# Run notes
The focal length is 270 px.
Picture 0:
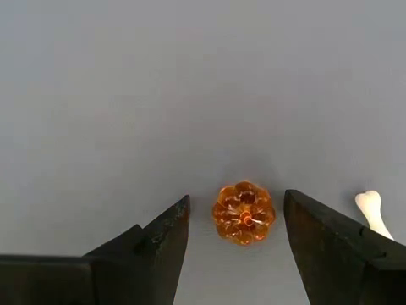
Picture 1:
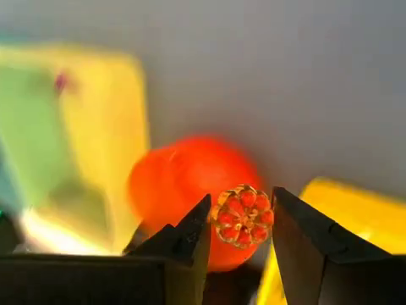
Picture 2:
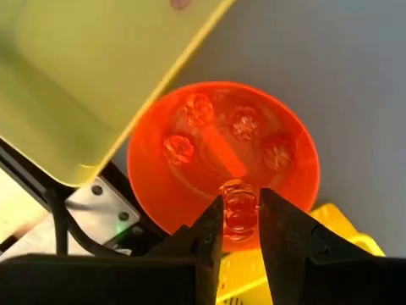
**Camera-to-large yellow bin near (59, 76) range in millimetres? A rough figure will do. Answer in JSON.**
{"result_mm": 200}

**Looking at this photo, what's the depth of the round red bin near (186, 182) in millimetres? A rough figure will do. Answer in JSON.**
{"result_mm": 220}

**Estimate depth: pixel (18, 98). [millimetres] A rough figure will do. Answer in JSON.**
{"result_mm": 180}

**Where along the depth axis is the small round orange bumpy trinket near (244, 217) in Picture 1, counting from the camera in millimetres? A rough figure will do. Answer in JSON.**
{"result_mm": 102}

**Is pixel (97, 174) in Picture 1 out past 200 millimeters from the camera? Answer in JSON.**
{"result": true}

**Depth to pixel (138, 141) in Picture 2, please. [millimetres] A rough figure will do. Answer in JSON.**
{"result_mm": 174}

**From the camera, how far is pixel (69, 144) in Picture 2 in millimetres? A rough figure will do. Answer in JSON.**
{"result_mm": 180}

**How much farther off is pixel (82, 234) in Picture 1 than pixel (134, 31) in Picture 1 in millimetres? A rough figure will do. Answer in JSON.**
{"result_mm": 71}

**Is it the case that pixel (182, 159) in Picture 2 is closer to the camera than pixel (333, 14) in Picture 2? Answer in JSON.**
{"result": false}

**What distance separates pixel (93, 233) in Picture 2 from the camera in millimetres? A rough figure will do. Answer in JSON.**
{"result_mm": 233}

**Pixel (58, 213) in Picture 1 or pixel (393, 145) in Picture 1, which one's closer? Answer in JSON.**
{"result": "pixel (393, 145) in Picture 1"}

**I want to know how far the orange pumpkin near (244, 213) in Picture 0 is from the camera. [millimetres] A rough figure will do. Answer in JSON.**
{"result_mm": 104}

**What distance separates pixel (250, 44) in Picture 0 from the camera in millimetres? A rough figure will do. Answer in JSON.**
{"result_mm": 105}

